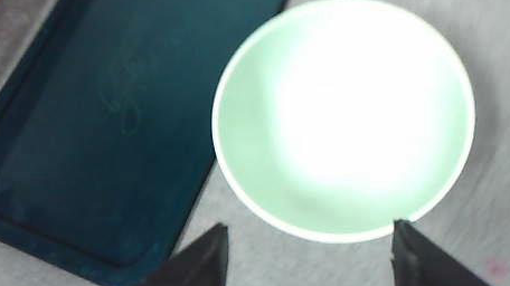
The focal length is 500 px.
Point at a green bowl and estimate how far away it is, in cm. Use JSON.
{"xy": [345, 110], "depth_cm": 32.4}
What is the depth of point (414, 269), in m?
0.102
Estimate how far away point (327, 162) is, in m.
0.312
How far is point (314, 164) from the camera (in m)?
0.313
